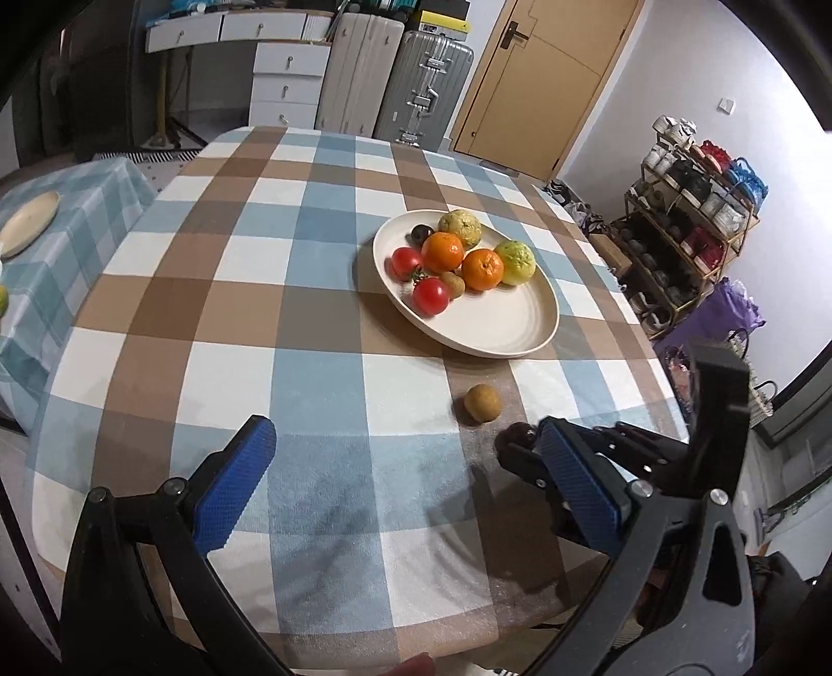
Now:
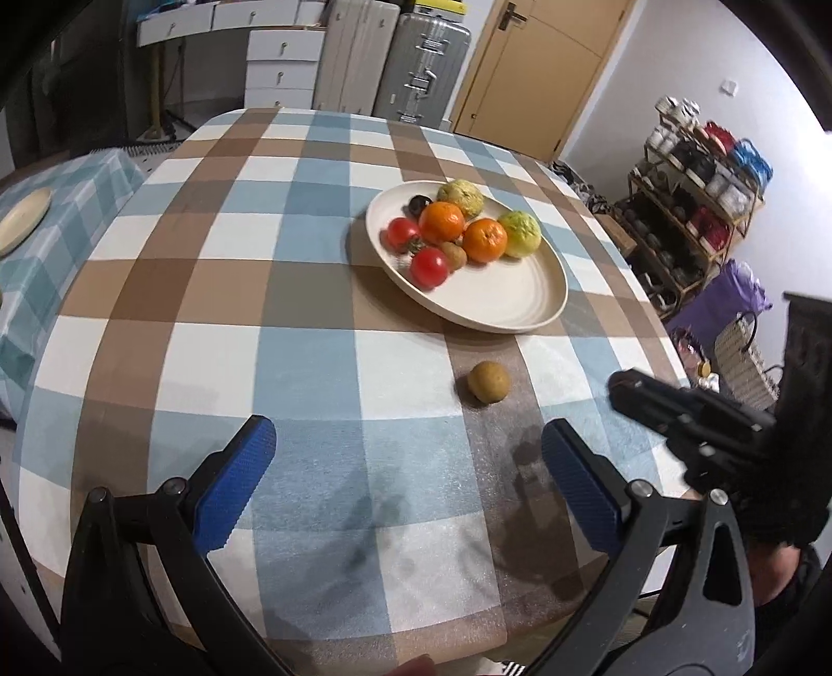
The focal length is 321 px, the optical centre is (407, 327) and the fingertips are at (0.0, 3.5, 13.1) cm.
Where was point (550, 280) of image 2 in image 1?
[543, 306]
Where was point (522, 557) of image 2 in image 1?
[513, 561]
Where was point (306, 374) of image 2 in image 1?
[317, 394]
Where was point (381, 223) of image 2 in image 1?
[386, 251]
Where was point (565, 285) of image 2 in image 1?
[557, 311]
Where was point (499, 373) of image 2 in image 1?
[493, 395]
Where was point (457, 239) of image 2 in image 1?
[456, 269]
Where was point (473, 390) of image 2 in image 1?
[469, 411]
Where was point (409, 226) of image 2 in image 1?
[412, 256]
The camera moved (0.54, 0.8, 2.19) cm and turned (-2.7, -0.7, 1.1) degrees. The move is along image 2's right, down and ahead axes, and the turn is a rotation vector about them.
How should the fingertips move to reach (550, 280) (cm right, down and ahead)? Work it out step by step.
Same point in image 1: (543, 306)
Lens distortion: small
Corrected for the turn = (543, 306) rotated by (2.7, 0.7, -1.1) degrees = (548, 288)
Shift in y = 288 - 280 = 8 px, too small to triangulate
Depth ≈ 31.1 cm
Right of the camera ≈ 15.0 cm
Down from the camera ≈ -4.9 cm
Offset = (right, down, depth) - fingertips = (15.0, -4.9, 31.1) - (0.0, 3.5, 13.1) = (15.0, -8.4, 18.0) cm
Between the fingers? no
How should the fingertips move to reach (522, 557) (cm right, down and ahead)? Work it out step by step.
Same point in image 1: (513, 561)
Lens distortion: too large to triangulate
Depth ≈ 15.8 cm
Right of the camera ≈ 7.4 cm
Down from the camera ≈ 14.9 cm
Offset = (right, down, depth) - fingertips = (7.4, 14.9, 15.8) - (0.0, 3.5, 13.1) = (7.4, 11.4, 2.7) cm
Between the fingers? no
